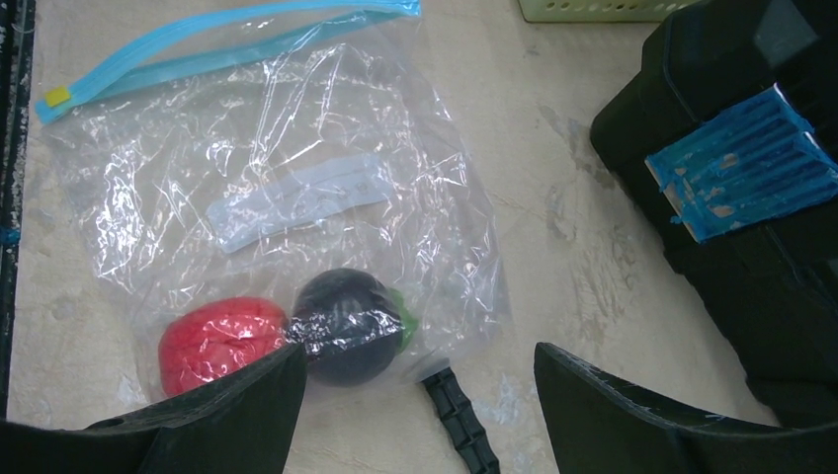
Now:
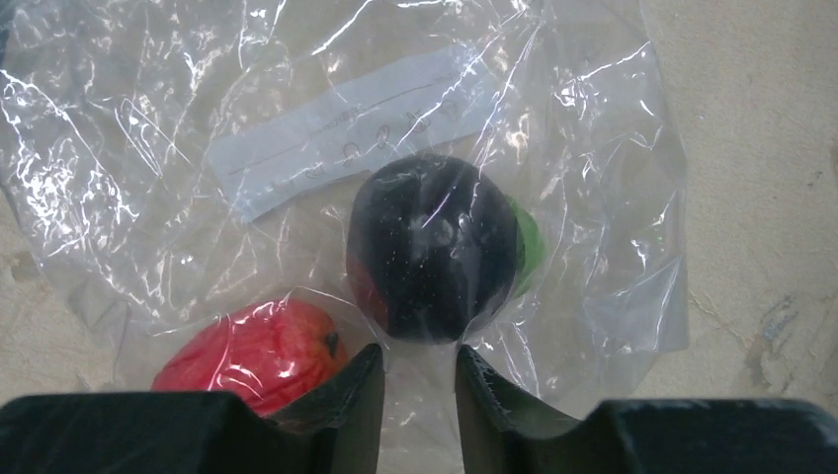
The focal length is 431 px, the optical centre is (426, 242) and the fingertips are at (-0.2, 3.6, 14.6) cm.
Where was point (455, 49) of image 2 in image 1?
[364, 156]
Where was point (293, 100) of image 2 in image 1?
[264, 179]
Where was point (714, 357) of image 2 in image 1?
[530, 230]
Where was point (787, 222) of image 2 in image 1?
[533, 148]
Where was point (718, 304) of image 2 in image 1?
[519, 200]
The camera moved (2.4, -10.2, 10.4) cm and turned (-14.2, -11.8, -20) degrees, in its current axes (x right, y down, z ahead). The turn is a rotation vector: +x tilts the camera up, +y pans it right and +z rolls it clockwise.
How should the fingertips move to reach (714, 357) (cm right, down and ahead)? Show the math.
In image 1: (530, 230)
Lens distortion: small
Without the rotation = (530, 230) rotated by (14.2, 11.8, 20) degrees = (651, 175)
Shift in y = 175 - 357 = -182 px
Pixels from centre = 175 - 242 = -67 px
Depth = (focal length * move down - pixels from centre * move ahead) / shift = (431 * (-10.2) - (-67) * 10.4) / (-182) = (-4396.2 - (-696.8)) / (-182) = -3699.4 / (-182) = 20.3 cm
Right of the camera ~ 13.8 cm
Down from the camera ~ 5.5 cm
Offset = (right, down, depth) - fingertips = (13.8, 5.5, 20.3) - (-0.2, 3.6, 14.6) = (14.0, 1.9, 5.7) cm
Between the fingers? no
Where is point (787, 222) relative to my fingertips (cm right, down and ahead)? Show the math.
In image 1: (533, 148)
Lens distortion: small
Without the rotation = (533, 148) rotated by (14.2, 11.8, 20) degrees = (698, 84)
Shift in y = 84 - 222 = -138 px
Pixels from centre = 84 - 242 = -158 px
Depth = (focal length * move down - pixels from centre * move ahead) / shift = (431 * (-10.2) - (-158) * 10.4) / (-138) = (-4396.2 - (-1643.2)) / (-138) = -2753 / (-138) = 19.9 cm
Right of the camera ~ 16.9 cm
Down from the camera ~ -0.9 cm
Offset = (right, down, depth) - fingertips = (16.9, -0.9, 19.9) - (-0.2, 3.6, 14.6) = (17.1, -4.5, 5.3) cm
Between the fingers? no
